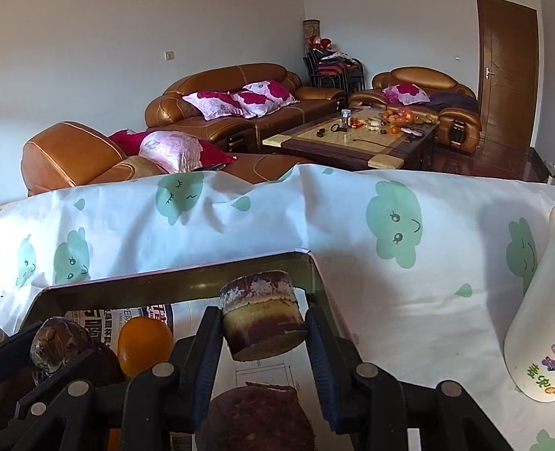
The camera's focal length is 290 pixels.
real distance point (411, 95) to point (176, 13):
2.61 m
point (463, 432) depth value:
0.05 m
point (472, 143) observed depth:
2.42 m
